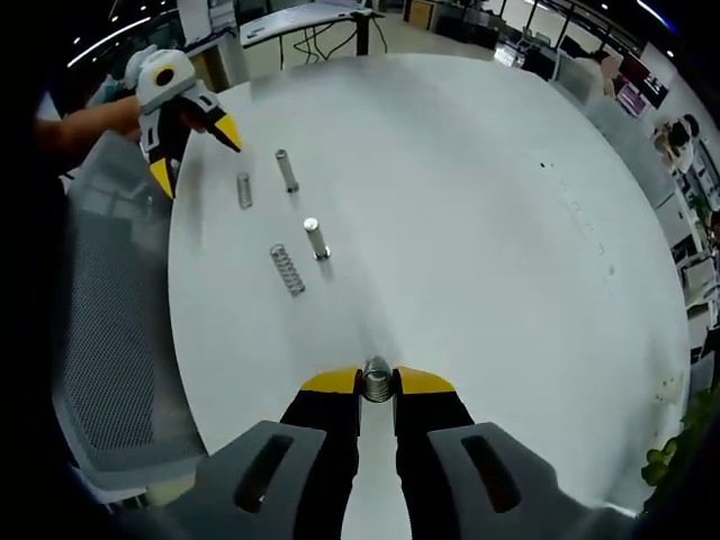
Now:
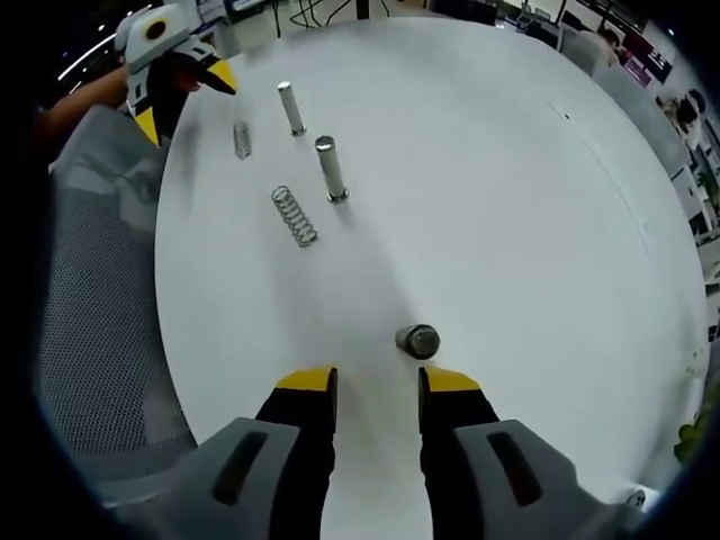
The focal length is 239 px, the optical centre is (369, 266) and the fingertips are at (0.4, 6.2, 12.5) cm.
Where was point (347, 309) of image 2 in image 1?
[326, 344]
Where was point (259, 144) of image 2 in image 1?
[259, 196]
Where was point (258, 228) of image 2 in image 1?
[258, 276]
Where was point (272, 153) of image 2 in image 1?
[270, 207]
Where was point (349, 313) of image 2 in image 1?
[328, 347]
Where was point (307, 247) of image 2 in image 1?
[297, 295]
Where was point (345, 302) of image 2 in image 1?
[325, 338]
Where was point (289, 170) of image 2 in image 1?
[284, 226]
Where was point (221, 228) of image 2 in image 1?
[227, 271]
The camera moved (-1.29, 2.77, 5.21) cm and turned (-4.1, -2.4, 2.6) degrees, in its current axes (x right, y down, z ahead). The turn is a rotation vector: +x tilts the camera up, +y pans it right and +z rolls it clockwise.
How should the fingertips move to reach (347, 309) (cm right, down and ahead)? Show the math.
Same point in image 1: (326, 344)
Lens distortion: too large to triangulate
Depth ≈ 15.0 cm
Right of the camera = (x - centre x) × depth / focal length = (347 - 369) × 15.0 / 239 = -1.4 cm
Down from the camera = (y - centre y) × depth / focal length = (309 - 266) × 15.0 / 239 = 2.7 cm
From the fingertips = (right, down, depth) - fingertips = (-1.4, 2.7, 15.0) - (0.4, 6.2, 12.5) = (-1.8, -3.5, 2.5) cm
Between the fingers? no
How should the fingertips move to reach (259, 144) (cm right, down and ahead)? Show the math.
Same point in image 1: (259, 196)
Lens distortion: too large to triangulate
Depth ≈ 20.1 cm
Right of the camera ≈ -11.2 cm
Down from the camera ≈ -12.4 cm
From the fingertips = (right, down, depth) - fingertips = (-11.2, -12.4, 20.1) - (0.4, 6.2, 12.5) = (-11.6, -18.6, 7.6) cm
Between the fingers? no
